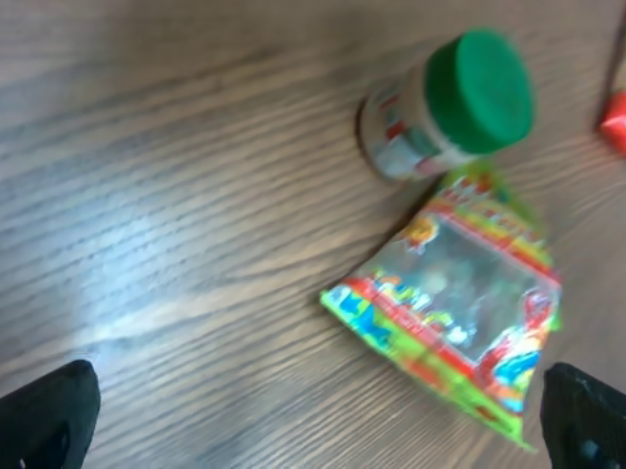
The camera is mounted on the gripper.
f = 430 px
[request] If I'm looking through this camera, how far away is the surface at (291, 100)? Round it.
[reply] About 26 centimeters
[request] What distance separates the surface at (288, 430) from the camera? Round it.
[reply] About 22 centimeters
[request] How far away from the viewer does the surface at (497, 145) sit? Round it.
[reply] About 23 centimeters
